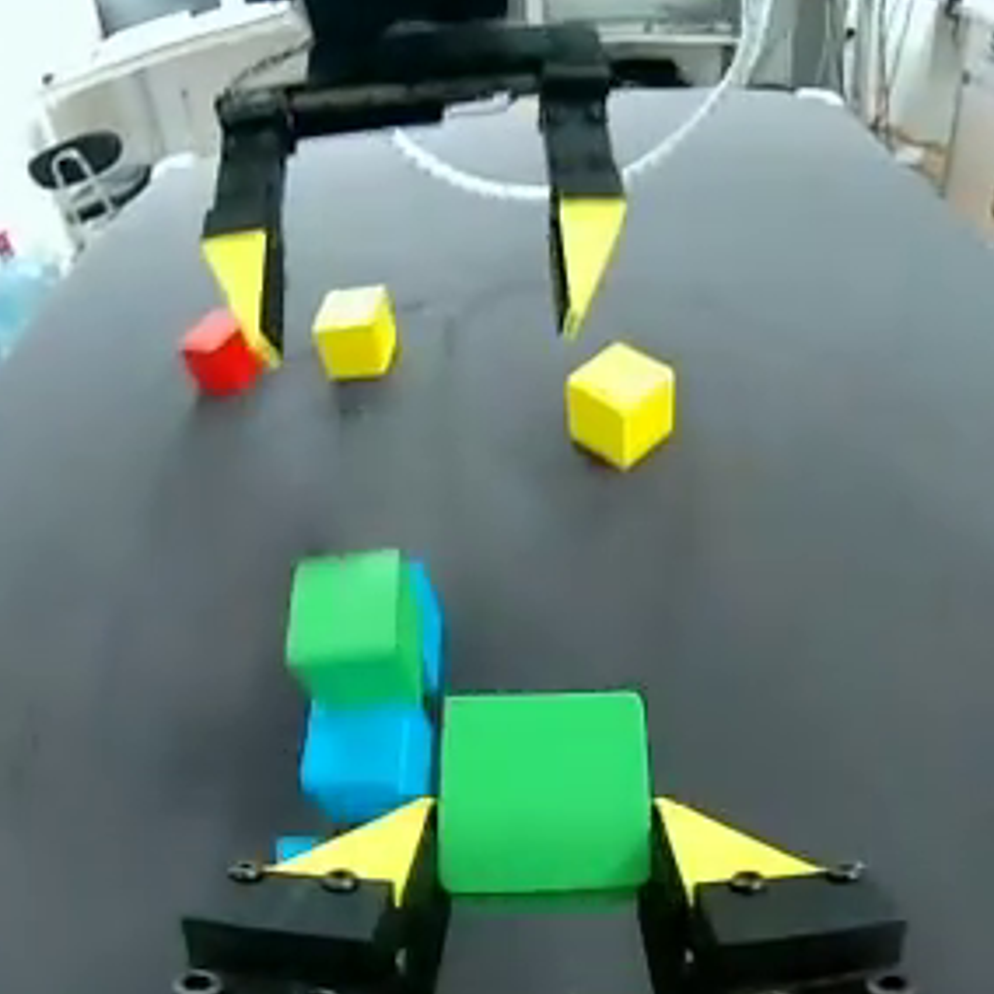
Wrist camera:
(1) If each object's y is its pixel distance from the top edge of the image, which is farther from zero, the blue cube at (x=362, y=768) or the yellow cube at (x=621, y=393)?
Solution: the blue cube
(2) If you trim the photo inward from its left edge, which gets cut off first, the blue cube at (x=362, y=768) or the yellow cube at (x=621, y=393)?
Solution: the blue cube
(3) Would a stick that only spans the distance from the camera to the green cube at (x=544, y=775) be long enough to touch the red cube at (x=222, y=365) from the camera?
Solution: no
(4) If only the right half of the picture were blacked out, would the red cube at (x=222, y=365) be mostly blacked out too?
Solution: no
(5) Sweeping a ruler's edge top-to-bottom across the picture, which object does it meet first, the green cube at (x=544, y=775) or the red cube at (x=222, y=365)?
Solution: the red cube
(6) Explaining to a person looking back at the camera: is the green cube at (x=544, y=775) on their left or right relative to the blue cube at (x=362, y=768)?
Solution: left
